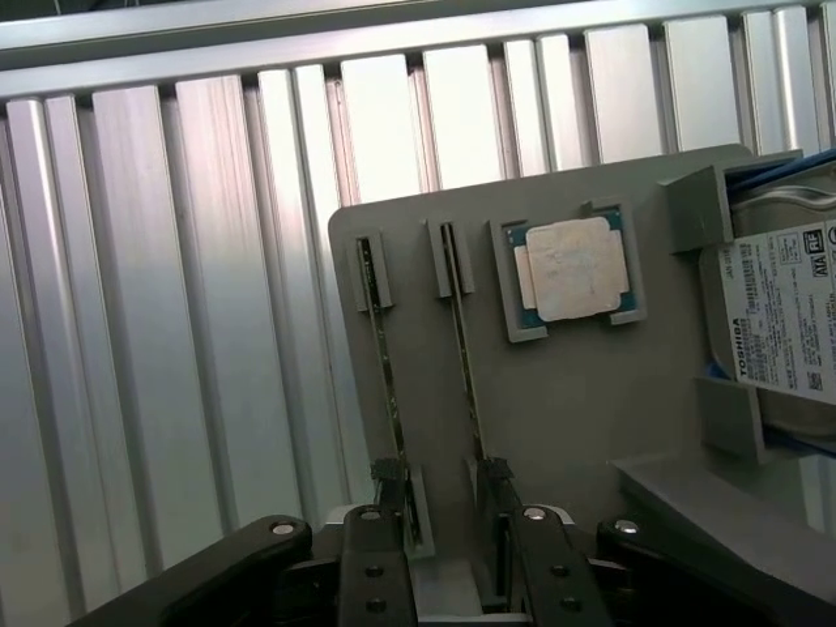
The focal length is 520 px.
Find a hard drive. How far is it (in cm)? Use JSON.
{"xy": [784, 320], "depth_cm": 18.9}
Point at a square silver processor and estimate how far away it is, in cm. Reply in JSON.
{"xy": [570, 268], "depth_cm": 23.0}
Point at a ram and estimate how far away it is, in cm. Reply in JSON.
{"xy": [465, 359], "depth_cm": 23.2}
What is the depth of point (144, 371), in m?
0.248
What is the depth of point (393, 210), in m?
0.241
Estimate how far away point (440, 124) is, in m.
0.250
